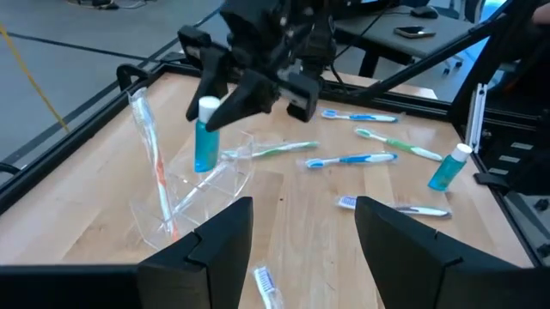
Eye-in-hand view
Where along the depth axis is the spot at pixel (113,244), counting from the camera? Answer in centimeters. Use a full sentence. In this image, the depth of the spot at pixel (113,244) is roughly 34.3 centimetres.
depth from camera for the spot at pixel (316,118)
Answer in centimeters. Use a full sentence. The spot at pixel (316,118) appears at a camera distance of 60.8 centimetres.
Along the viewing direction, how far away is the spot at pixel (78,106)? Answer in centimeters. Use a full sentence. The estimated depth of the spot at pixel (78,106) from the camera is 199.1 centimetres.
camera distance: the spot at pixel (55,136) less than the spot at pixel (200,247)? No
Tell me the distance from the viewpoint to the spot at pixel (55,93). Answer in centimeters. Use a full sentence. The camera's distance to the spot at pixel (55,93) comes out to 207.1 centimetres.
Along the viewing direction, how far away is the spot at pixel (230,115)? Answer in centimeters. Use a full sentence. Along the camera's viewing axis, the spot at pixel (230,115) is 28.7 centimetres out.
